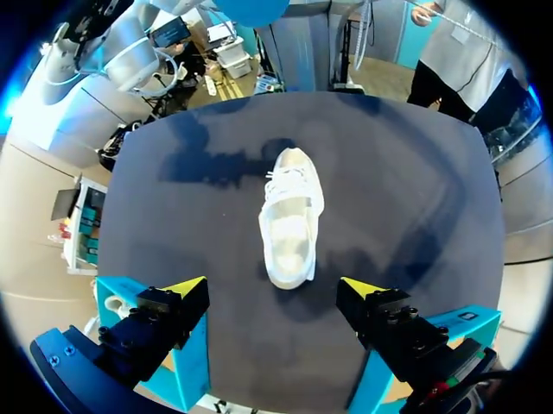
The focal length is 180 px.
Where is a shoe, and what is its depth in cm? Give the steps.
Position in the image: (289, 223)
Edges: (259, 214), (318, 222)
Apparent size = sqrt((318 - 259)^2 + (222 - 214)^2) = 60 px
Physical size: about 10.1 cm
Distance from the camera = focal length * physical size / apparent size = 180 * 10.1 / 60 = 30.3 cm
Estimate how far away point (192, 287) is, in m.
0.082
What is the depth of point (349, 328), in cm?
31.7
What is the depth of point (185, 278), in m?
0.415
